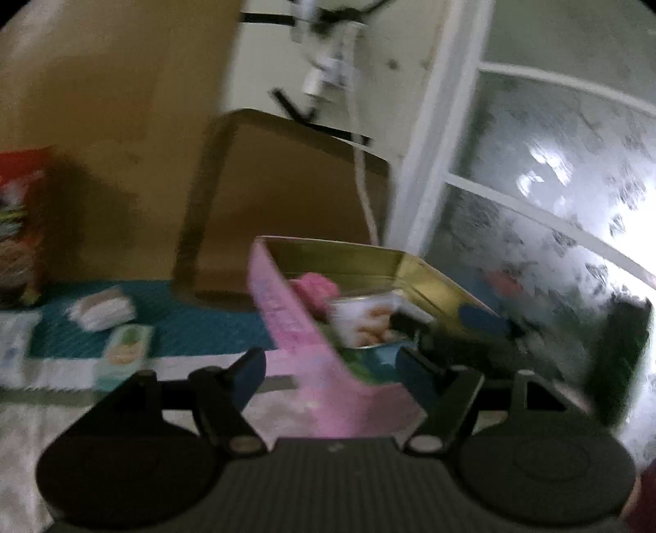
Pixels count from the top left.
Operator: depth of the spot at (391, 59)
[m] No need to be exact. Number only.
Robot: 0.46
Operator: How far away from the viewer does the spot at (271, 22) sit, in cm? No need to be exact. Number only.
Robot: 33
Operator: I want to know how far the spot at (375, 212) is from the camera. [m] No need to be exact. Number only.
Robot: 0.57
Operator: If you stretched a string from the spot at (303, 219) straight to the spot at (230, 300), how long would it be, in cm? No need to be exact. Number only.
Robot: 19
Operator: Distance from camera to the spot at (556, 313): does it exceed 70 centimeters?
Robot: No.
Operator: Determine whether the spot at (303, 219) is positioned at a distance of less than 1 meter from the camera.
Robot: Yes.
